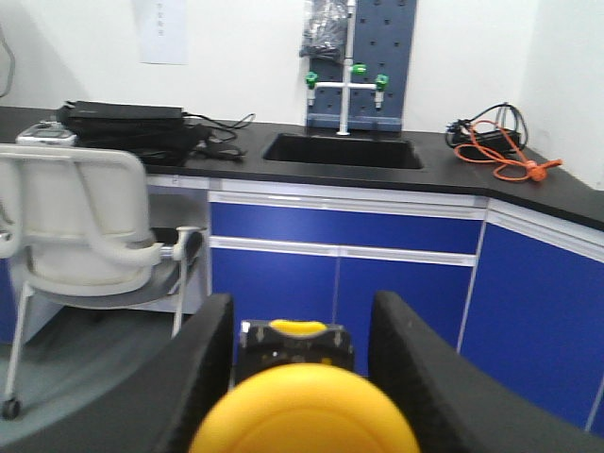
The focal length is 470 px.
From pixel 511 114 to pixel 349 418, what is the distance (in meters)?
1.90

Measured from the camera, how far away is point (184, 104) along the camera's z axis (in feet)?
6.77

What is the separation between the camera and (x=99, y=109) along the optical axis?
4.427ft

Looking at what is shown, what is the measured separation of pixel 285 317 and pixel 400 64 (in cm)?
111.6

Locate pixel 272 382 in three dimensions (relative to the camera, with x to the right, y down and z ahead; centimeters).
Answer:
(-0.5, 2.9, 8.0)

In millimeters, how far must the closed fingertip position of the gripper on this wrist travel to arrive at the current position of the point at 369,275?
1346

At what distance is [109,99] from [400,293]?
5.028 feet

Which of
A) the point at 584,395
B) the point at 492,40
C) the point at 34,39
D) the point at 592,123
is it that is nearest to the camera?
the point at 584,395

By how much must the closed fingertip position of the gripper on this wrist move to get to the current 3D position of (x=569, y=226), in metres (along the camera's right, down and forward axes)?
(0.662, 0.006, 1.043)

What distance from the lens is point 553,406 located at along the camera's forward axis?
4.215 feet

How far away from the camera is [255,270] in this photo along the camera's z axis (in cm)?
147.1

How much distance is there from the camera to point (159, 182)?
1370 millimetres

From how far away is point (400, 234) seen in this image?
4.533 ft

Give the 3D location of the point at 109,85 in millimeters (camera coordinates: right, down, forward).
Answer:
(-843, -558, 2076)

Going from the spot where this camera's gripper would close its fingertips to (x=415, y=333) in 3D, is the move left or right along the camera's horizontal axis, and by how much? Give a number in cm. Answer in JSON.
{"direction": "right", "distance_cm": 2.3}

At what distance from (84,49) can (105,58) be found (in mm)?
93

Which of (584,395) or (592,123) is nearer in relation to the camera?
(584,395)

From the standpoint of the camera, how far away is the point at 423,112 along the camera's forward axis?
200.7 cm

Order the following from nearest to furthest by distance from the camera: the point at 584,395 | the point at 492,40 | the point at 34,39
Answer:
the point at 584,395, the point at 492,40, the point at 34,39

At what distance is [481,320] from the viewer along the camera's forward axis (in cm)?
141.8

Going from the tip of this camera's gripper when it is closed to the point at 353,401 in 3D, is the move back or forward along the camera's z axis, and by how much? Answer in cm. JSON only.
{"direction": "back", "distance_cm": 4.3}

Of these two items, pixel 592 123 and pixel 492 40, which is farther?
pixel 492 40

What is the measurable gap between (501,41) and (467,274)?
102.3cm

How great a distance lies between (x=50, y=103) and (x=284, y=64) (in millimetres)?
1084

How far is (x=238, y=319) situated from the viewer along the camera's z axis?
1.55 m

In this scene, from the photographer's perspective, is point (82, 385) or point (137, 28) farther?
point (137, 28)

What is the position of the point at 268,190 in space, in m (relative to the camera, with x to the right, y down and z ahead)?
(-0.096, -0.063, 1.366)
